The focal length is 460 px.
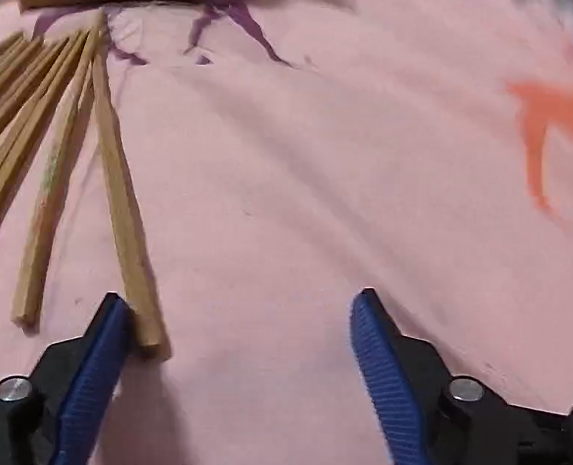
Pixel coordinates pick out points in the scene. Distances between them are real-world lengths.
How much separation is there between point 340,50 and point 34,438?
0.749ft

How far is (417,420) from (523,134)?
6.70 inches

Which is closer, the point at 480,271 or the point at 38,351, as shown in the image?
the point at 38,351

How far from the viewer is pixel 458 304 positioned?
0.136 meters

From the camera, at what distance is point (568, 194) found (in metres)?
0.171

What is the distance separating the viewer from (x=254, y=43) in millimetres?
234

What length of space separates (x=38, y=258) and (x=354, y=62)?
7.05 inches

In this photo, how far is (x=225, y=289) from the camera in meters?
0.135

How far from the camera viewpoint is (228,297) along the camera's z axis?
0.133 meters

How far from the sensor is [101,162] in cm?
16.6

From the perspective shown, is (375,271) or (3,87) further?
(3,87)

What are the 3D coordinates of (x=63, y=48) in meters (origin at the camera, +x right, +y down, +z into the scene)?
(-0.128, -0.105, 0.223)

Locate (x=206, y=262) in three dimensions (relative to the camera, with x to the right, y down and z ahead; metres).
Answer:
(-0.025, 0.010, 0.141)

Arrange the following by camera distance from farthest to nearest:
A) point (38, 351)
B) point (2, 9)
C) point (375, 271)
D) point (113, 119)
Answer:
1. point (2, 9)
2. point (113, 119)
3. point (375, 271)
4. point (38, 351)

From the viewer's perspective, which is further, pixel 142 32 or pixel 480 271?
pixel 142 32

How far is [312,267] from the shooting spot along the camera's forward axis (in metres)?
0.142

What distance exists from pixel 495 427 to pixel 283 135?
0.461ft

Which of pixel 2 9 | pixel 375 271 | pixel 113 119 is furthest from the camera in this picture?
pixel 2 9

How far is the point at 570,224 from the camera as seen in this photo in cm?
16.1

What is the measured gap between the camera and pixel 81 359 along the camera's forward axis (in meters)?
0.085

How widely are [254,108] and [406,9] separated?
6.41 inches

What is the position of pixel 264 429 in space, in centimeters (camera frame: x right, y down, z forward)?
(-0.5, 5.1, 10.8)

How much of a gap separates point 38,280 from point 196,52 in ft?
0.497
